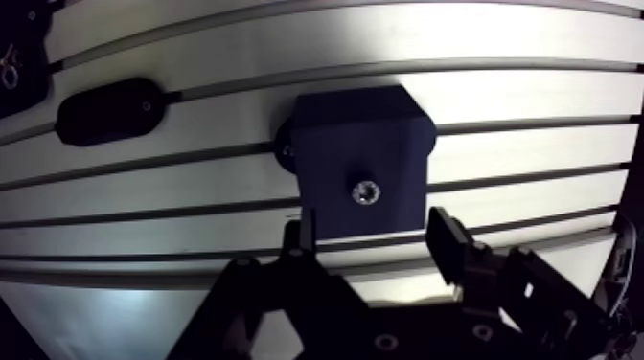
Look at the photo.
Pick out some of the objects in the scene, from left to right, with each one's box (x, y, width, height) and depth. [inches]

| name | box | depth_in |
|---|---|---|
| black plastic part | [0, 0, 52, 119] | 8.4 |
| black oval plastic part | [55, 78, 112, 68] | 9.8 |
| black plastic part | [290, 85, 146, 155] | 7.8 |

